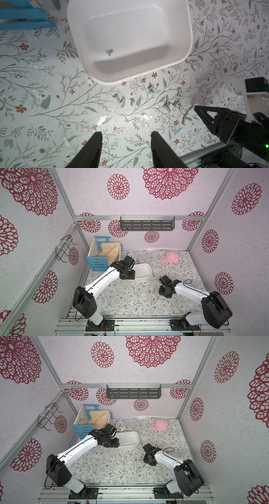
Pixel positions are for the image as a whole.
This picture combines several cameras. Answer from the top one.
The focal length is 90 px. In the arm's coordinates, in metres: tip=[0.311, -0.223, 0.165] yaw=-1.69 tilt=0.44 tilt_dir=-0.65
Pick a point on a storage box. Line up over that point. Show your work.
Storage box: pixel (138, 29)
Where the gripper would land: (115, 97)
Offset right in the picture ~ 0.063 m
Offset up in the picture ~ 0.167 m
Picture right, in the arm's axes = (cos(yaw), sin(yaw)) = (cos(-1.69), sin(-1.69)) = (-0.119, -0.993)
Picture up, in the arm's axes = (-sin(yaw), cos(yaw)) = (0.993, -0.119)
Move = offset right * picture right + offset up * picture up = 0.063 * (-0.119, -0.993) + 0.167 * (0.993, -0.119) = (0.158, -0.082) m
New position = tip + move = (0.311, -0.223) + (0.158, -0.082) = (0.469, -0.305) m
Distance to move = sqrt(0.158**2 + (-0.082)**2) = 0.178 m
Lined up before moving (within 0.02 m)? 0.178 >= 0.02, so no
